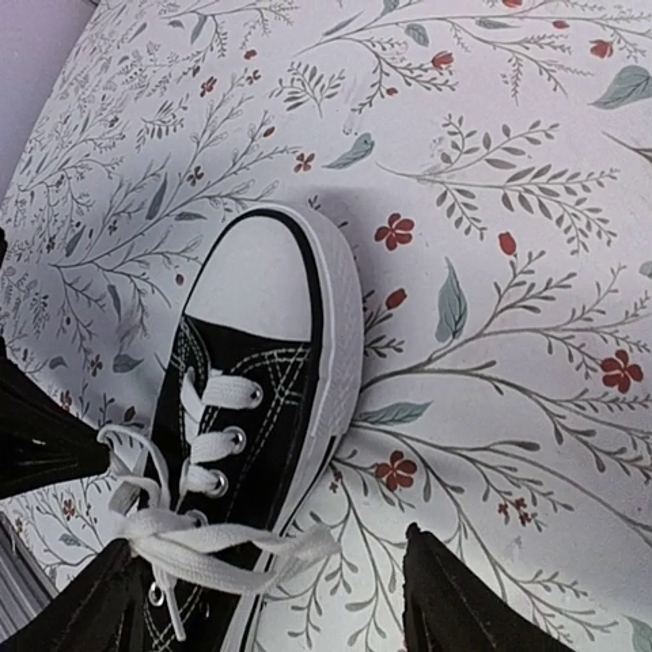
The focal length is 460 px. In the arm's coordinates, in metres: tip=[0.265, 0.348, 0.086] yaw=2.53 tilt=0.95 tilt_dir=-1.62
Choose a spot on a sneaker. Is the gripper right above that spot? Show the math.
Sneaker: at (261, 381)
Where the gripper would land: (405, 518)
Error right in the image ≈ -0.033 m
Error up in the image ≈ 0.051 m
Image right, in the arm's axes = (cos(yaw), sin(yaw)) = (cos(2.53), sin(2.53)) = (-0.819, 0.574)
Image up, in the arm's axes = (-sin(yaw), cos(yaw)) = (-0.574, -0.819)
Move = error right * image right + error up * image up = -0.033 * (-0.819, 0.574) + 0.051 * (-0.574, -0.819) = (-0.002, -0.061) m
Goal = tip + move = (0.265, 0.348) + (-0.002, -0.061) = (0.263, 0.287) m
Distance to move = sqrt((-0.002)^2 + (-0.061)^2) = 0.061 m
Lined up (within 0.02 m)? 0.061 >= 0.02, so no
